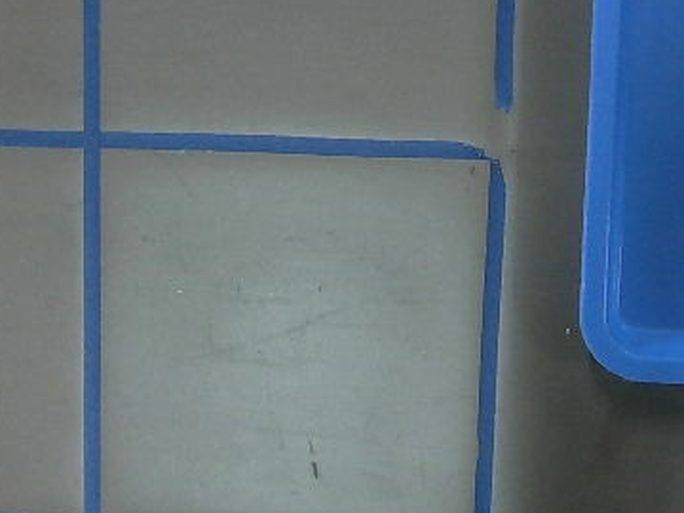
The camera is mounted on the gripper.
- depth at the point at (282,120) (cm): 52.1
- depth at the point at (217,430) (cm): 54.7
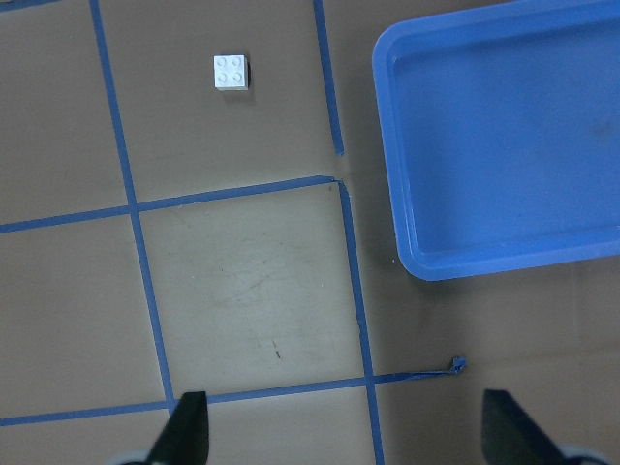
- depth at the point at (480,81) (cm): 47.6
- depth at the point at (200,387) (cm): 54.1
